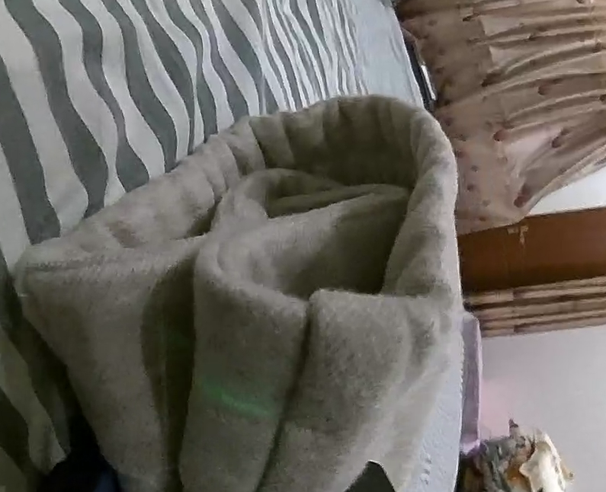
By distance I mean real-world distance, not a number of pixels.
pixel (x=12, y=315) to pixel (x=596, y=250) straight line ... 4.25 meters
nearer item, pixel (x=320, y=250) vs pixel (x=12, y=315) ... pixel (x=12, y=315)
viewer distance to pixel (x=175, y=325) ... 0.08 meters
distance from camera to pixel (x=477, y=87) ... 3.15 meters
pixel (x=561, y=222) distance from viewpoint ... 3.45 meters
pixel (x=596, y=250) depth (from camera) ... 3.44 meters
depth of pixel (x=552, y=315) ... 3.62 meters
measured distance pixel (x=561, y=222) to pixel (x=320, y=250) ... 3.99 meters
